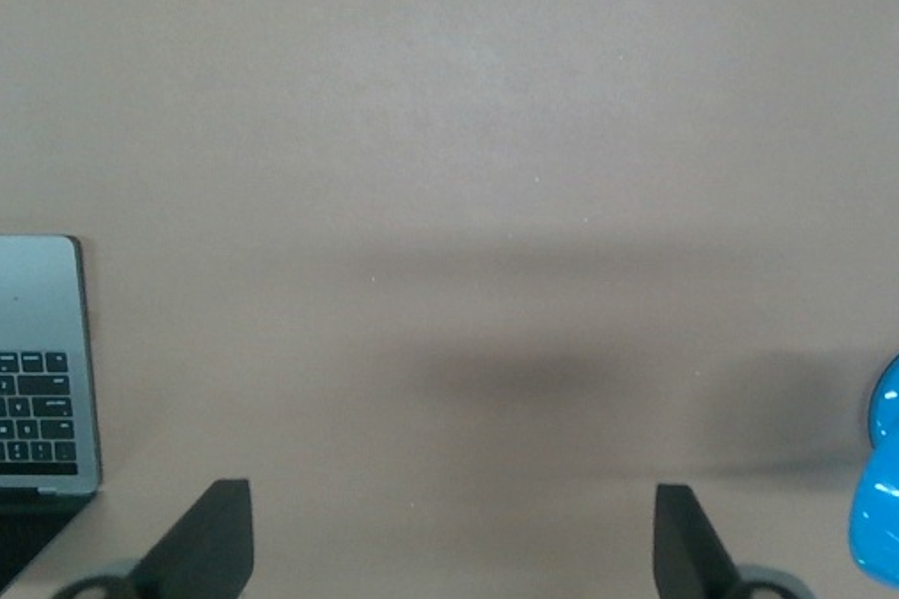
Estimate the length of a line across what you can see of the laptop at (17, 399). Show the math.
Physical span ≈ 24.4 cm
Endpoints: (17, 236), (17, 573)
Span in the image = 573 − 236 = 337 px
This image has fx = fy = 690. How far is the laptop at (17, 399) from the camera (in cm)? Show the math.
Distance from the camera = focal length × physical span / span in the image = 690 × 24.4 / 337 = 50.0 cm
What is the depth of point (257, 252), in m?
0.53
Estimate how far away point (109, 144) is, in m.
0.52
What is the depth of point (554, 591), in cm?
57.8
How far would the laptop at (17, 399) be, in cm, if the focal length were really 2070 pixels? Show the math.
Distance from the camera = focal length × physical span / span in the image = 2070 × 24.4 / 337 = 149.9 cm
